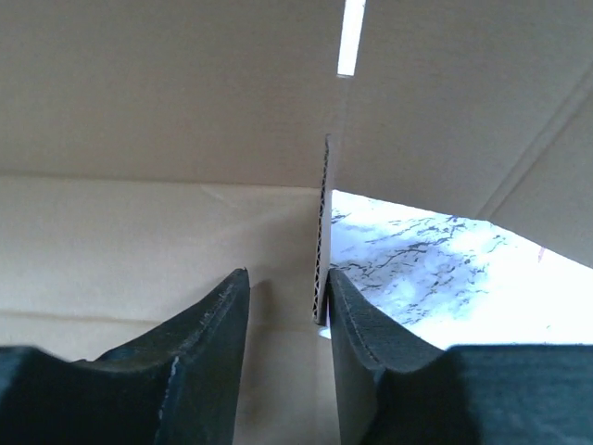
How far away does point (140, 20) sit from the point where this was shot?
11.0 cm
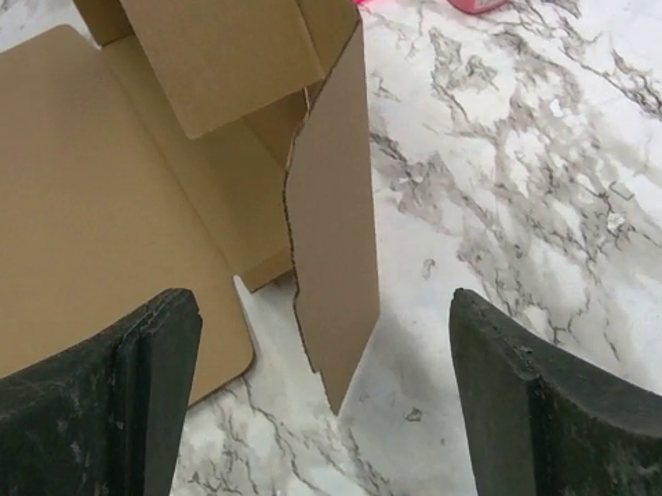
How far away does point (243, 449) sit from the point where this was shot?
28.8 cm
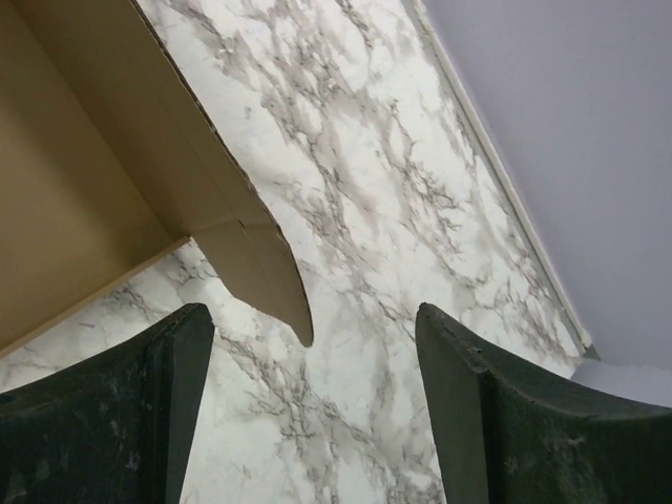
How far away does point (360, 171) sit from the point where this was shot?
49.7 cm
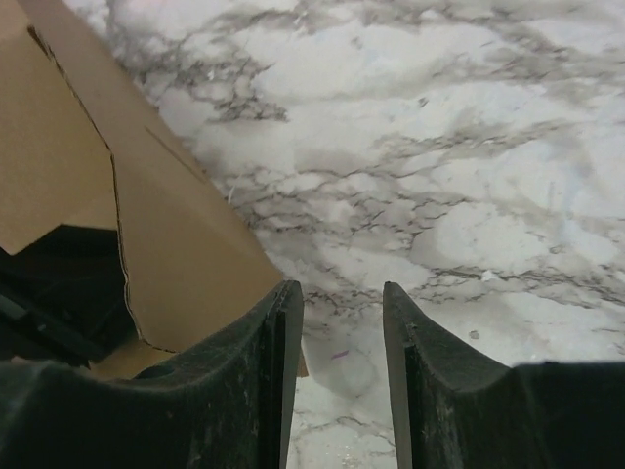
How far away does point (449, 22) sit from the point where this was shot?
31.3 cm
